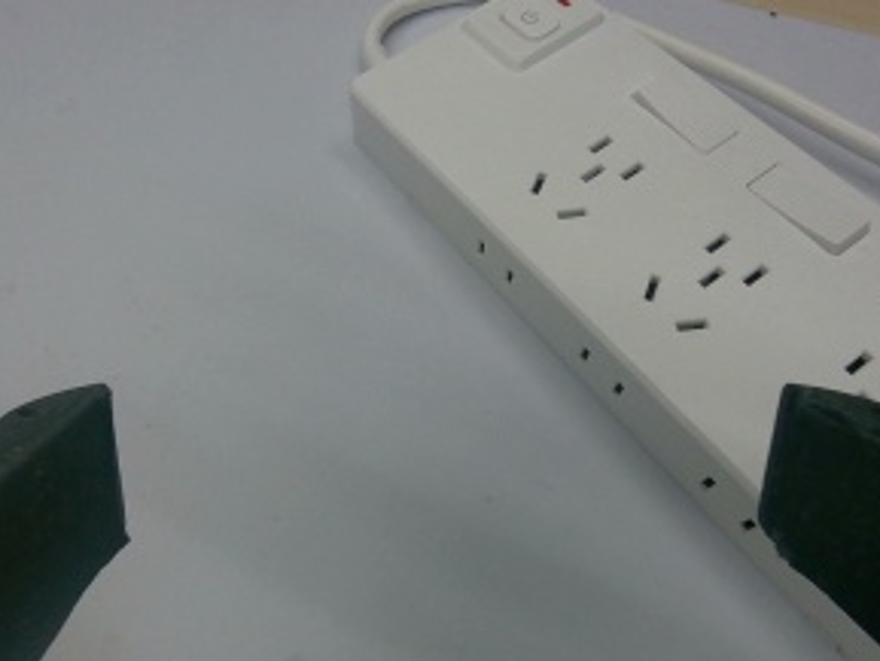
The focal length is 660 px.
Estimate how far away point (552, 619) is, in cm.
16.2
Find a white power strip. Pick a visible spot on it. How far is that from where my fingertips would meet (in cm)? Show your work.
Where the fingertips would meet: at (428, 403), depth ≈ 11.2 cm
White power strip: at (707, 272), depth ≈ 17.1 cm
Forward = object depth - fingertip depth = 17.1 - 11.2 = 5.9 cm
Right of the fingertips ≈ 7.7 cm
Down from the fingertips ≈ -3.0 cm
Total distance = √(forward² + right² + down²) = √(5.9² + 7.7² + (-3.0)²) = 10.2 cm
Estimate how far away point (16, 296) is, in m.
0.216
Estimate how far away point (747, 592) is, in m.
0.160
